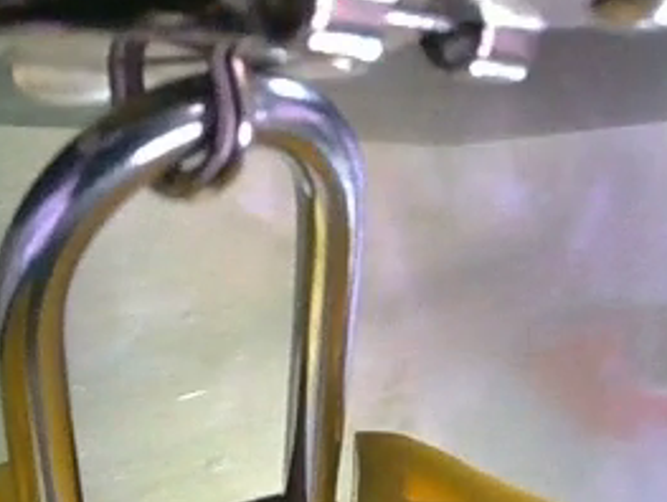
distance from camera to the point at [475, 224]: 6.9 inches
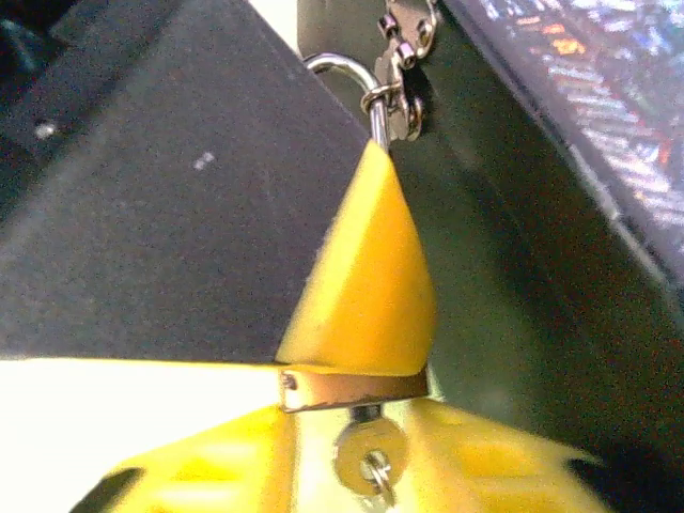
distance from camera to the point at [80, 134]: 1.9 inches
